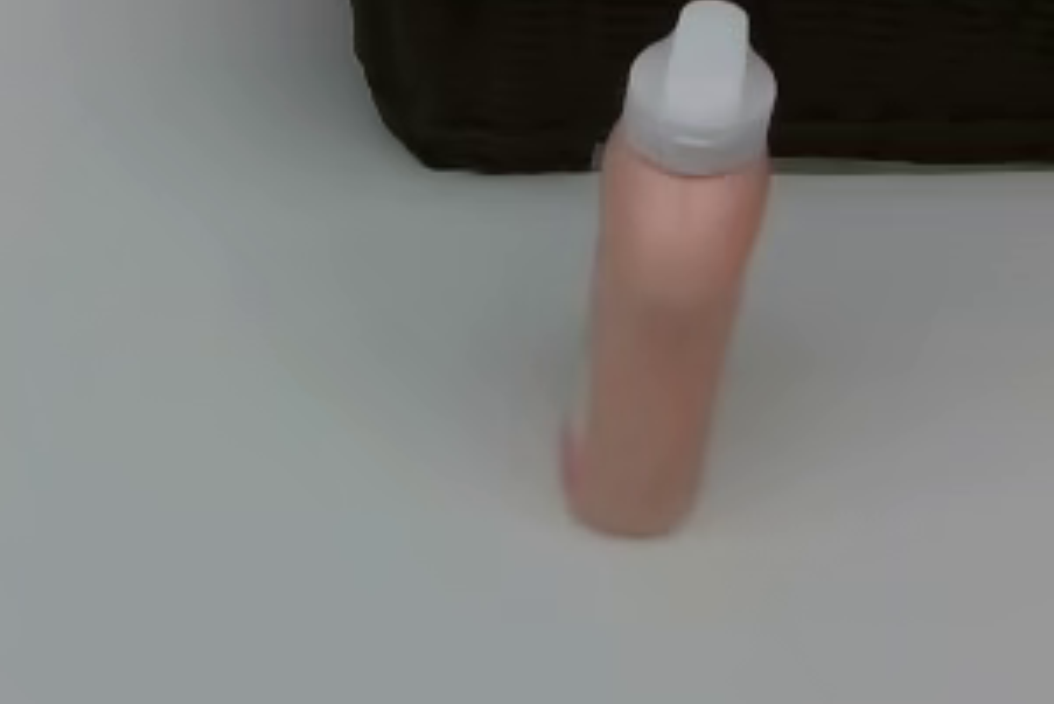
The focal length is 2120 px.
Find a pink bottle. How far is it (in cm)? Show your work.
Position in the image: (684, 159)
Edges: (598, 254), (742, 283)
Size in the image = sqrt((742 - 598)^2 + (283 - 254)^2) = 147 px
True size: about 2.8 cm
Depth = focal length * true size / size in the image = 2120 * 2.8 / 147 = 40.4 cm
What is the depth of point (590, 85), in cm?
51.3
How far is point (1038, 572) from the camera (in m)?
0.460
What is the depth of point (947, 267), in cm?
52.2
